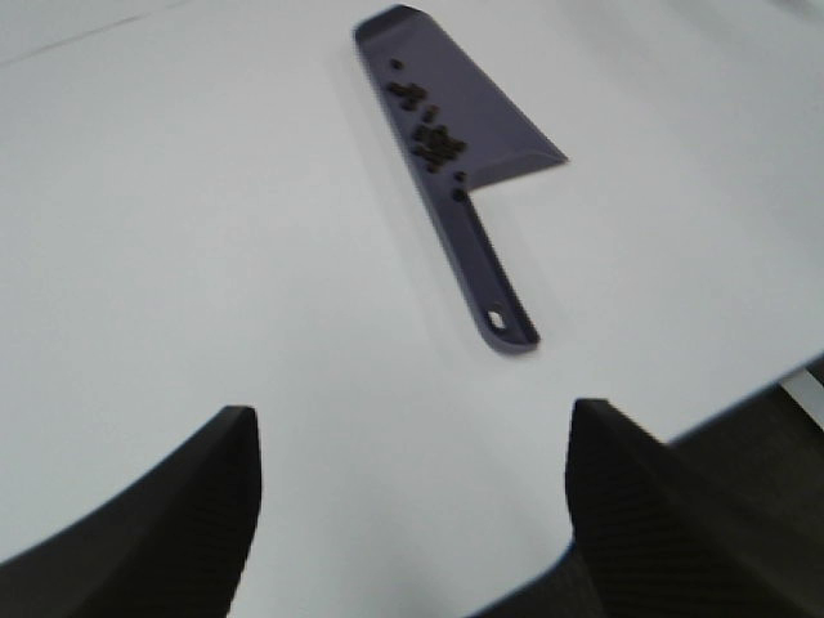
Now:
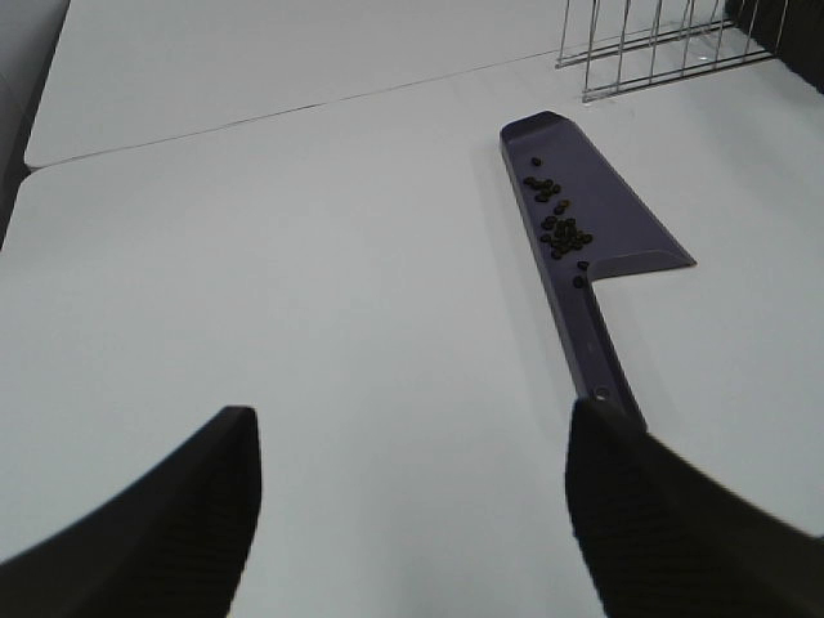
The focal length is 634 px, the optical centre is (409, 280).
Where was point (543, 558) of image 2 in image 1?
[457, 487]
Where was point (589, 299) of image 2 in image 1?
[469, 212]
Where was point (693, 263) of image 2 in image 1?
[566, 160]
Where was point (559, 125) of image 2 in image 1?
[414, 20]
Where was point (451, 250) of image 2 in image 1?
[319, 176]
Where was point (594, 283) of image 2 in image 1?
[472, 194]
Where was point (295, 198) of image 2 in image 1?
[129, 135]
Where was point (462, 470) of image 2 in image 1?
[365, 414]
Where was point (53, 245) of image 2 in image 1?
out of view
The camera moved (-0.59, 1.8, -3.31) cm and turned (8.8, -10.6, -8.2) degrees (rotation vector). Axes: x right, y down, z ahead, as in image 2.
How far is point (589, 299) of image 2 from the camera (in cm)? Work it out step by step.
In image 1: (469, 212)
Lens distortion: small
Corrected for the turn = (469, 212) rotated by (-8.8, 10.6, 8.2) degrees = (593, 327)
Shift in y = 327 - 299 = 28 px
Pixels from centre = 327 - 280 = 47 px
Depth = (focal length * move down - pixels from centre * move ahead) / shift = (634 * 1.8 - 47 * (-3.31)) / 28 = (1141.2 - (-155.57)) / 28 = 1296.77 / 28 = 46.3 cm
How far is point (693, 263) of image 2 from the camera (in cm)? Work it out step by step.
In image 1: (566, 160)
Lens distortion: small
Corrected for the turn = (566, 160) rotated by (-8.8, 10.6, 8.2) degrees = (704, 287)
Shift in y = 287 - 263 = 24 px
Pixels from centre = 287 - 280 = 7 px
Depth = (focal length * move down - pixels from centre * move ahead) / shift = (634 * 1.8 - 7 * (-3.31)) / 24 = (1141.2 - (-23.17)) / 24 = 1164.37 / 24 = 48.5 cm
